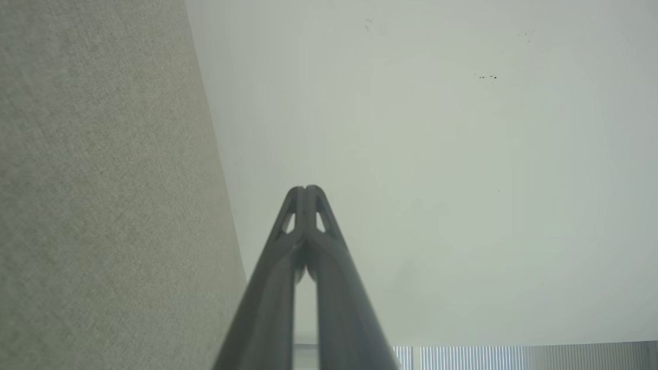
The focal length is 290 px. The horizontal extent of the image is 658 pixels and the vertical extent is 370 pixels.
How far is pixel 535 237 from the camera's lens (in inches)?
31.46

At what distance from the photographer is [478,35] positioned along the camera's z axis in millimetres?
528

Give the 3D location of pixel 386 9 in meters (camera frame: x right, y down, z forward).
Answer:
(0.102, -0.311, 0.498)

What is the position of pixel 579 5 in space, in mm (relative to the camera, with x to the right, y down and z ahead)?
(449, -321, 495)

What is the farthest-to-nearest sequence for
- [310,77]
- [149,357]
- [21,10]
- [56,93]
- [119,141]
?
[310,77], [149,357], [119,141], [56,93], [21,10]

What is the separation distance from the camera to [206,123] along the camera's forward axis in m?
0.343

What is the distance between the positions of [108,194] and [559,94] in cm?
76.4

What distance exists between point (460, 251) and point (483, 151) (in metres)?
0.309

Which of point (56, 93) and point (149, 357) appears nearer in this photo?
point (56, 93)

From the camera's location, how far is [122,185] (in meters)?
0.195

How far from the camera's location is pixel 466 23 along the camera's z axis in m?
0.517

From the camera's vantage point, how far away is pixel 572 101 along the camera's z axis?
1.943 feet

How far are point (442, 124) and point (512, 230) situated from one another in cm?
39.0

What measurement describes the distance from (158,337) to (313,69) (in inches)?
19.34

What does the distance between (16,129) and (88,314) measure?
116 mm

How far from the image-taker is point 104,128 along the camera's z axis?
0.578 ft

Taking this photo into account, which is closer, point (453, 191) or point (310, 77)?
point (310, 77)

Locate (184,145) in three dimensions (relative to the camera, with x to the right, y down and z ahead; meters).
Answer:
(-0.147, -0.041, 0.285)

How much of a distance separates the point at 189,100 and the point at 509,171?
699 mm

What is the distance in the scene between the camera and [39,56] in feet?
0.424

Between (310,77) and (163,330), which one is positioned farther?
(310,77)

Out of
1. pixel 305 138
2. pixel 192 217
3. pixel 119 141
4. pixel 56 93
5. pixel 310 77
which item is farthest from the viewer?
pixel 305 138

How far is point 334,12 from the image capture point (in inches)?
19.56
